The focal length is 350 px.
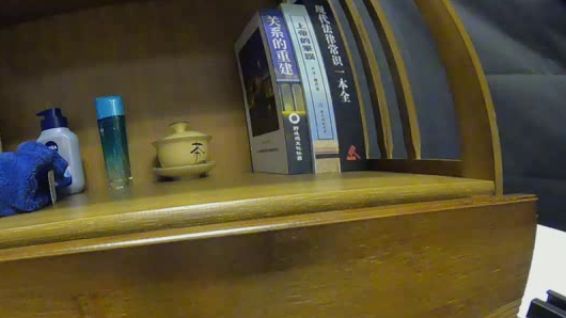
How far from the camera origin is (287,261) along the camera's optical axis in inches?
5.69

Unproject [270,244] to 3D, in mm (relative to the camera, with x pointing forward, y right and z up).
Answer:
(143, -5, -41)

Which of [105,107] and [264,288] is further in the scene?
[105,107]

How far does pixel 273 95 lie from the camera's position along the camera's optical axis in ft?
1.42

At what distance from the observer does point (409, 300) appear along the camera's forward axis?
167 millimetres

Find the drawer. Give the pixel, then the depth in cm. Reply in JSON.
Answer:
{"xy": [157, 301], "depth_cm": 12.4}

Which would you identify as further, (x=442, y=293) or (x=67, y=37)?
(x=67, y=37)

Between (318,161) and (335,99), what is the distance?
0.302ft

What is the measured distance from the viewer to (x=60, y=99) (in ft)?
1.56

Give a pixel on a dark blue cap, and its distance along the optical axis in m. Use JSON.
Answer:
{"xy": [52, 121], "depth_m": 0.412}

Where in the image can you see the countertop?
[211, 200]

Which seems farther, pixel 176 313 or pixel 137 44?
pixel 137 44

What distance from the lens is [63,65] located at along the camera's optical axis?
0.48 metres

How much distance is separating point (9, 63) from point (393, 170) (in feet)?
1.97

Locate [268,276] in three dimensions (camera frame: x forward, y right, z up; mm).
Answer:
(141, -5, -56)

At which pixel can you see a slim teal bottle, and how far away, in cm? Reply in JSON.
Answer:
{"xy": [112, 139], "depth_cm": 43.6}

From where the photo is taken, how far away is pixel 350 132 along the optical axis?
43.5 cm

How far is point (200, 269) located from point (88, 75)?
500mm

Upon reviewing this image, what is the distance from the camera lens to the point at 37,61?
465 millimetres

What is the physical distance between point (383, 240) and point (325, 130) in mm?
275

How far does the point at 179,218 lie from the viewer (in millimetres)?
164
